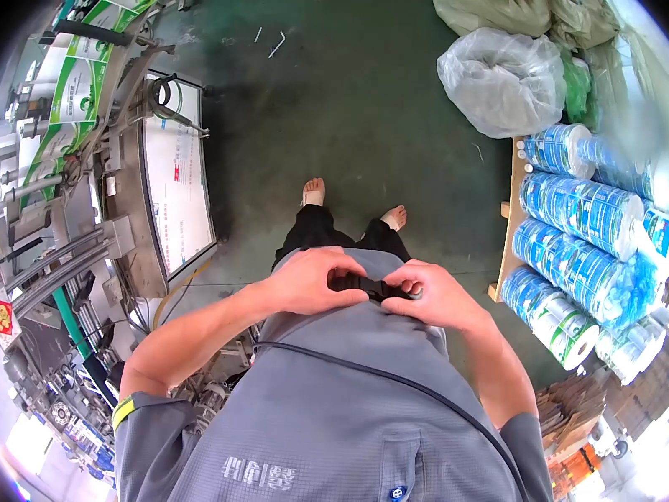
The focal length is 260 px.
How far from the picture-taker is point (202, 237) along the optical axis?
1192 mm

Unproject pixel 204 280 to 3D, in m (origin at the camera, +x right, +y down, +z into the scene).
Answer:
(-0.881, 0.190, 1.574)

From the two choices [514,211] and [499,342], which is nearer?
[499,342]

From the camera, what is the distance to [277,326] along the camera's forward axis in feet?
1.162

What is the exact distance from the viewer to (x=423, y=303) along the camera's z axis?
32.5 centimetres

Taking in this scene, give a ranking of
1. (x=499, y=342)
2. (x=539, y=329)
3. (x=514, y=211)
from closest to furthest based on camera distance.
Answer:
(x=499, y=342)
(x=539, y=329)
(x=514, y=211)

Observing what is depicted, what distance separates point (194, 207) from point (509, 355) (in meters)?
1.311

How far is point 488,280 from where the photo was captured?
1.526 metres

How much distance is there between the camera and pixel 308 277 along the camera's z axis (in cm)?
32.1

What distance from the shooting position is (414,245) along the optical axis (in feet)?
4.898

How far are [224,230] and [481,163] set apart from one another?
5.202 feet

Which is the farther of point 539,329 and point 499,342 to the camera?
point 539,329

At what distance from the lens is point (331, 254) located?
13.49 inches

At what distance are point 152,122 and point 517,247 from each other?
1.968 m

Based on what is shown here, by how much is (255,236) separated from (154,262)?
69.7 centimetres

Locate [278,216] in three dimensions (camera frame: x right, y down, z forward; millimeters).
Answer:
(-319, -200, 1442)

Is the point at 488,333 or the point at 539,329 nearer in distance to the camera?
the point at 488,333

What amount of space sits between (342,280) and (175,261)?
90.6 cm

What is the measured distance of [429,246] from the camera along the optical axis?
1479 millimetres

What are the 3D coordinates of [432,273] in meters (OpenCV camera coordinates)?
(0.131, 0.030, 0.327)

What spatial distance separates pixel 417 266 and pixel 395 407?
216 mm

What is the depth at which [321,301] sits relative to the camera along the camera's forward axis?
31.5 centimetres

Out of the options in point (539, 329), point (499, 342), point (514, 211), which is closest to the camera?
point (499, 342)
